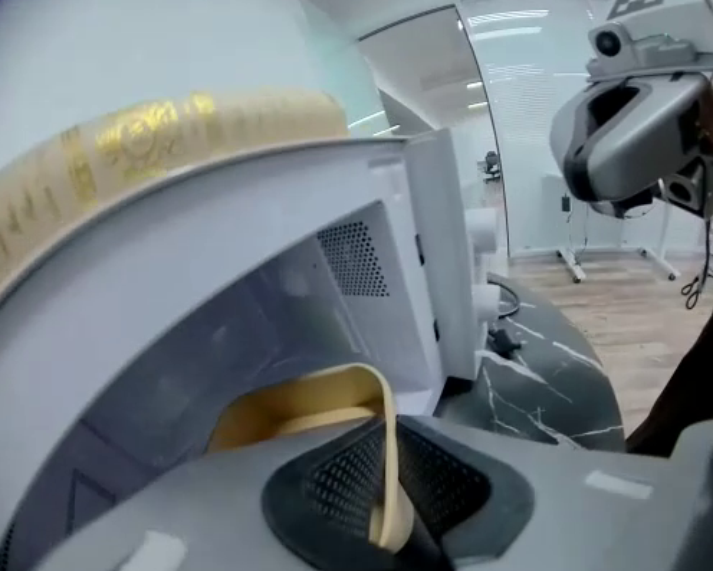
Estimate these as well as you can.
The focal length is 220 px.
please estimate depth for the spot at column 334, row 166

8.8 centimetres

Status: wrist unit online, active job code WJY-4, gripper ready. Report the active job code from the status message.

WJY-4

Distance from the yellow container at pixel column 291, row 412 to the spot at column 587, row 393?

30.1 centimetres

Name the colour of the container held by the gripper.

Yellowish tan

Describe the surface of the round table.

Dark with white marble-like veins

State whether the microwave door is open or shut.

Open

